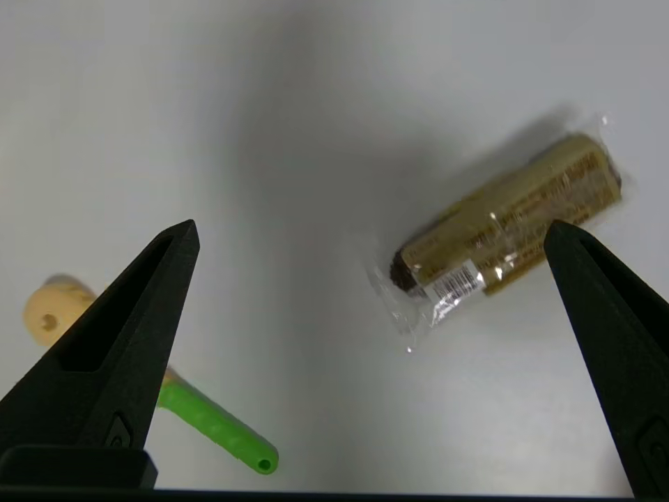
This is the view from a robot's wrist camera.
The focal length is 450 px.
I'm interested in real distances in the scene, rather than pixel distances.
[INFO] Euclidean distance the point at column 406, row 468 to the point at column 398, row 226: 13 cm.
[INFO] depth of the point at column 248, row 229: 26 cm.
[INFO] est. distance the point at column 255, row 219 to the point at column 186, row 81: 10 cm.
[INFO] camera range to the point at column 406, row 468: 24 cm.
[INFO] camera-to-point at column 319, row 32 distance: 26 cm.
